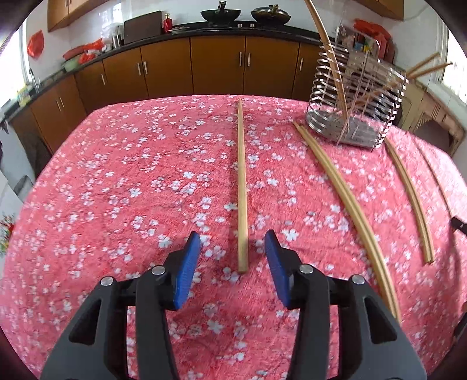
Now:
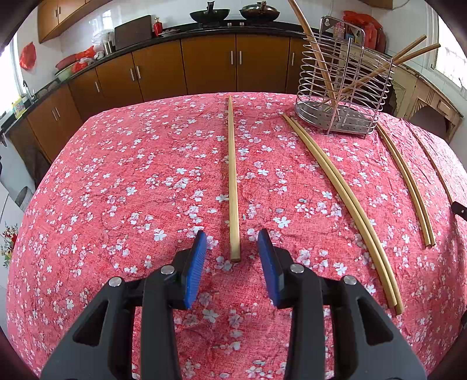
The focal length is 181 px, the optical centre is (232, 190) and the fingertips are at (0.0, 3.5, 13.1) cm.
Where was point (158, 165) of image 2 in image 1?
[164, 167]
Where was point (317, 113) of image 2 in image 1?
[327, 123]
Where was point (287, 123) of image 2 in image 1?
[297, 131]
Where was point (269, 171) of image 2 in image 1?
[278, 181]
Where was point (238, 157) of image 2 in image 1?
[247, 165]
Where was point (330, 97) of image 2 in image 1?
[341, 108]
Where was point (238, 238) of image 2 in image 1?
[246, 250]
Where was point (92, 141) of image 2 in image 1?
[95, 135]
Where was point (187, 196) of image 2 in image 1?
[194, 202]
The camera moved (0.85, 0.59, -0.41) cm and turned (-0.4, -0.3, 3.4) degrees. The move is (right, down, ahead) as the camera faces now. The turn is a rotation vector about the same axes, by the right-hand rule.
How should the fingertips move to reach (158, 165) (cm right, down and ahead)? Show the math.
In image 1: (164, 167)
Lens distortion: small
Without the rotation = (164, 167) rotated by (0.4, 0.3, -3.4) degrees = (164, 170)
Parallax in x = 164 − 158 = 6 px, too small to triangulate
Depth ≈ 17.5 cm
Right of the camera ≈ -7.7 cm
Down from the camera ≈ -2.5 cm
Offset = (right, down, depth) − fingertips = (-7.7, -2.5, 17.5) − (0.0, 3.5, 13.1) = (-7.7, -6.0, 4.4) cm
Is that point where the fingertips would close? no
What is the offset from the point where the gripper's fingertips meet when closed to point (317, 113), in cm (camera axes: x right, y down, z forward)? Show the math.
In image 1: (327, 123)
Lens distortion: too large to triangulate
Depth ≈ 21.0 cm
Right of the camera ≈ 11.4 cm
Down from the camera ≈ -10.4 cm
Offset = (right, down, depth) − fingertips = (11.4, -10.4, 21.0) − (0.0, 3.5, 13.1) = (11.4, -13.9, 7.9) cm
Is that point where the fingertips would close? no
